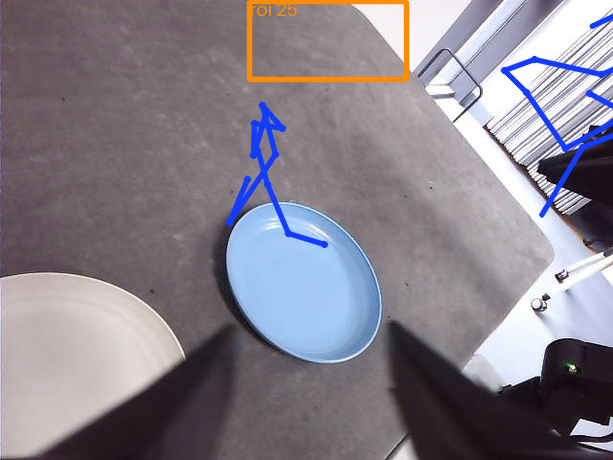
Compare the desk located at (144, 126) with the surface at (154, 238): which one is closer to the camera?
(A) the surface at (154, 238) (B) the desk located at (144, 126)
(A) the surface at (154, 238)
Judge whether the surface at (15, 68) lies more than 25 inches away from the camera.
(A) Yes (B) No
(B) No
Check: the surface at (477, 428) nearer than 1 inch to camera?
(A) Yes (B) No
(B) No
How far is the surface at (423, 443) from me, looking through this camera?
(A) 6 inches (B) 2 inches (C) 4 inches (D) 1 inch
(C) 4 inches
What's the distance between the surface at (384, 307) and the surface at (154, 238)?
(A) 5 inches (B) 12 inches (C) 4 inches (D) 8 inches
(B) 12 inches
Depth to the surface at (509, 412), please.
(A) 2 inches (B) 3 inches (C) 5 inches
(B) 3 inches
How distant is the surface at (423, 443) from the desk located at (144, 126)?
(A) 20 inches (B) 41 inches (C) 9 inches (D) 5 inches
(A) 20 inches
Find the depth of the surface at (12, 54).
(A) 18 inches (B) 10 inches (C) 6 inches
(A) 18 inches
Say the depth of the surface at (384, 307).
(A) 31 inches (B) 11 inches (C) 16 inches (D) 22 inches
(D) 22 inches
